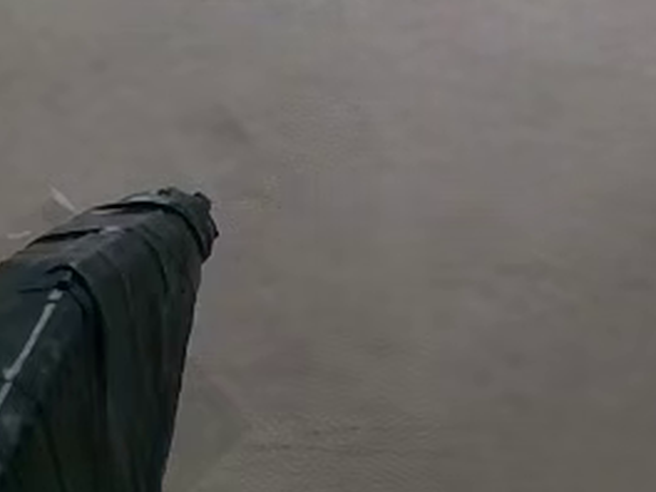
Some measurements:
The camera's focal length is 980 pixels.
Find the depth of the bare tabletop at (393, 88). In meters, please. No need to be exact. Tell me briefly. Answer: Close to 0.16 m.
Estimate the distance from the camera to the surface at (453, 239). In meters, please. No need to be exact. Tell me briefly. Answer: The camera is 0.14 m from the surface at (453, 239).
How far away from the viewer does the surface at (411, 267) sit? In meters, please. No need to be exact. Tell me briefly. Answer: It's about 0.14 m away.
depth of the surface at (26, 416)
In meters, please. No need to be exact. Tell me briefly. Answer: The depth is 0.07 m.
